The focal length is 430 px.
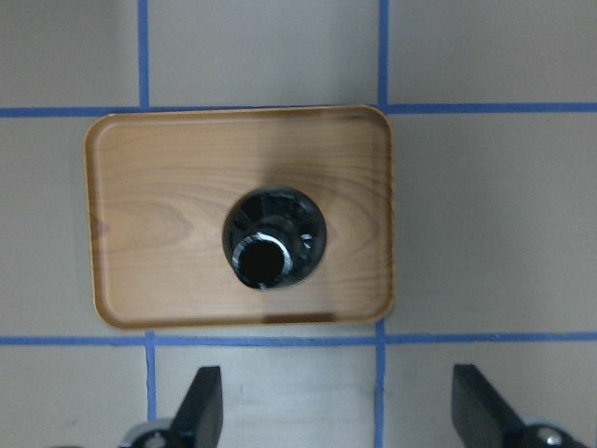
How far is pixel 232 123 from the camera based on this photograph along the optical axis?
442mm

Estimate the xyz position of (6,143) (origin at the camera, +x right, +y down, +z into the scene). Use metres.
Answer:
(-0.307, -0.083, 0.445)

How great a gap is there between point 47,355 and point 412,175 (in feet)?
1.423

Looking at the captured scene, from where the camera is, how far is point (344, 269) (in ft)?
1.482

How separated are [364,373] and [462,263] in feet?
0.515

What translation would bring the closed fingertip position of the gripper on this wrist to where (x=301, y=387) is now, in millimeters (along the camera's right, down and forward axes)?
(-13, 118, 303)

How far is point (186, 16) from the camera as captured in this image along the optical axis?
1.430 feet

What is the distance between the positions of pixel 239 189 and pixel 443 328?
0.856 feet

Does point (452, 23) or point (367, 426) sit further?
point (367, 426)

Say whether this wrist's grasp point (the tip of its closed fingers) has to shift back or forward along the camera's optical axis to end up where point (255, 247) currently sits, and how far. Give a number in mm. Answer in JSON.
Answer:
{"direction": "forward", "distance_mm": 121}

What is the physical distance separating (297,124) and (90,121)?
0.213 m

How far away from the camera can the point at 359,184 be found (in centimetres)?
44.6

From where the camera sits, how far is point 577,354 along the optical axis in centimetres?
46.3

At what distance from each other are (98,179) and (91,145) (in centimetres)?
3.5

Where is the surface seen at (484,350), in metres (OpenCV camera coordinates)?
(0.195, 0.136, 0.462)

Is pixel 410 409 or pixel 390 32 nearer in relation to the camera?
pixel 390 32

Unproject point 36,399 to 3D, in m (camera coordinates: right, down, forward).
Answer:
(-0.288, 0.191, 0.465)

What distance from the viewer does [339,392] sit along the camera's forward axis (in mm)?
464

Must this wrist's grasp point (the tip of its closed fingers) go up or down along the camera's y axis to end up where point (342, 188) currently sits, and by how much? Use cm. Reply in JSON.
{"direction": "up", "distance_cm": 9.5}

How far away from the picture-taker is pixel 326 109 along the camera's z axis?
1.443ft

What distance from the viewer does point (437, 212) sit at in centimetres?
45.1

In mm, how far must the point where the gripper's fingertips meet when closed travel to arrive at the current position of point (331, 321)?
299

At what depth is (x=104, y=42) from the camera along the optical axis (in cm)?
43.8

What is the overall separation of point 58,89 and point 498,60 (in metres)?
0.452
